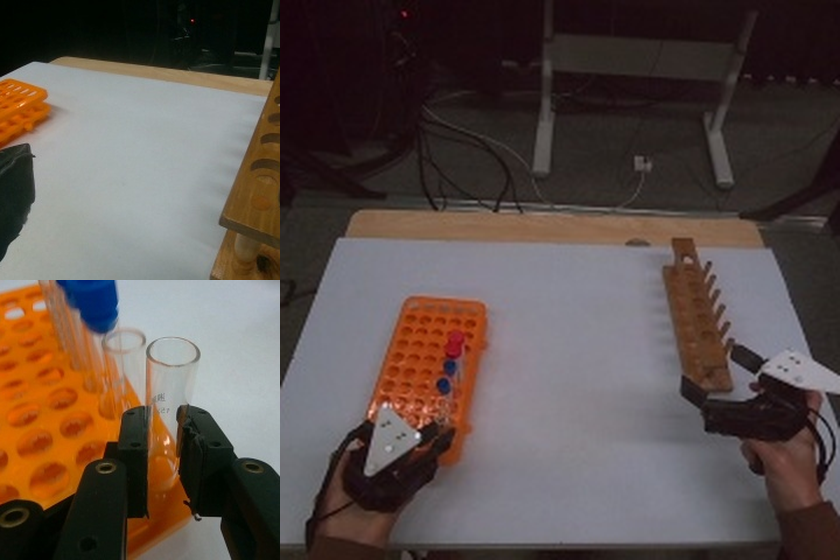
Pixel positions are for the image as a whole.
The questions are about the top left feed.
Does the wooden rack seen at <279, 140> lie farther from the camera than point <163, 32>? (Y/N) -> N.
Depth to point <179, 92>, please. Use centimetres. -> 42.9
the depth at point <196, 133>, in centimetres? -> 33.5
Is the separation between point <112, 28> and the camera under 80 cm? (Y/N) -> N.
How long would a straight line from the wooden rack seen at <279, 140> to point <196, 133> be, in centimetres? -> 15.4
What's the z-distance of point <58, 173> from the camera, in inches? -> 12.0
